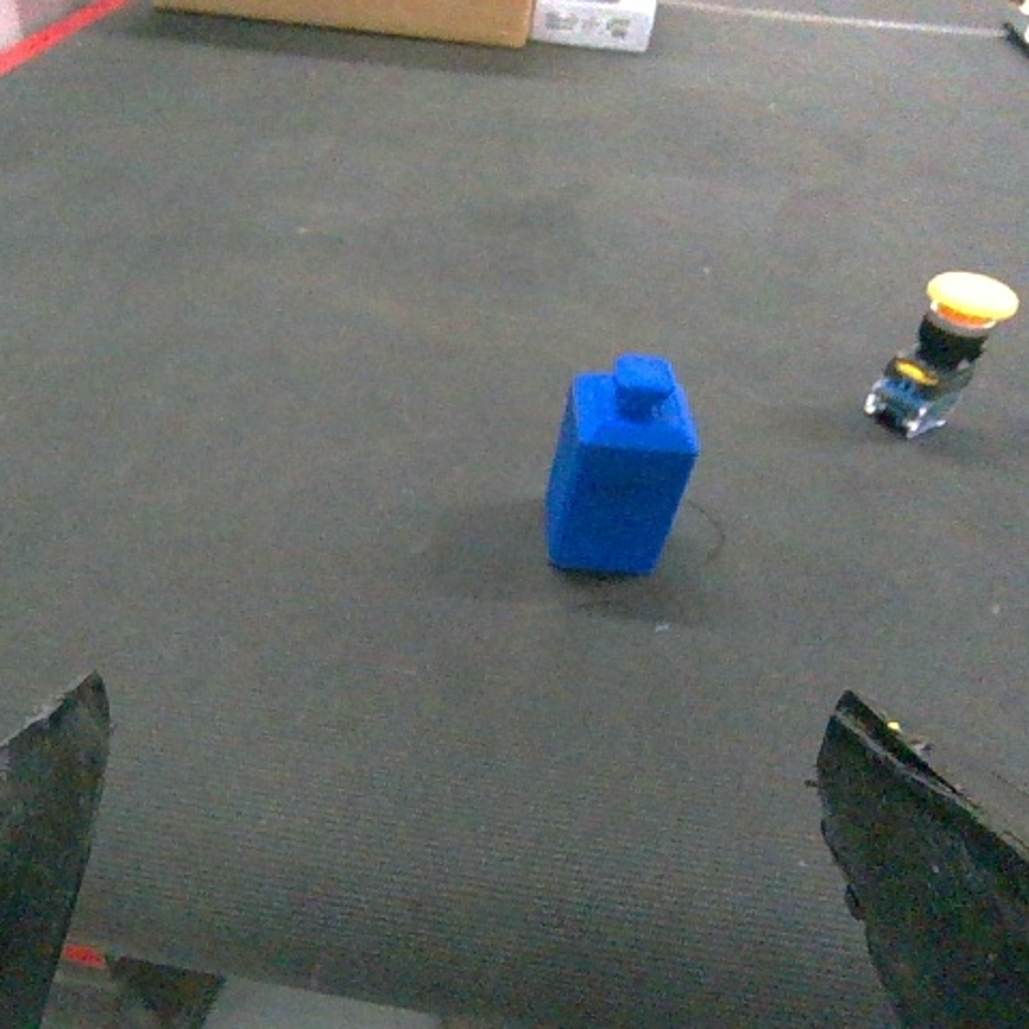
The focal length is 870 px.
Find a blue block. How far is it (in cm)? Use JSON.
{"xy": [624, 444], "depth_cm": 32.6}
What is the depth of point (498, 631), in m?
0.35
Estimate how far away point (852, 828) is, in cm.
9.4
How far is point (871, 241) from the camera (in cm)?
65.7
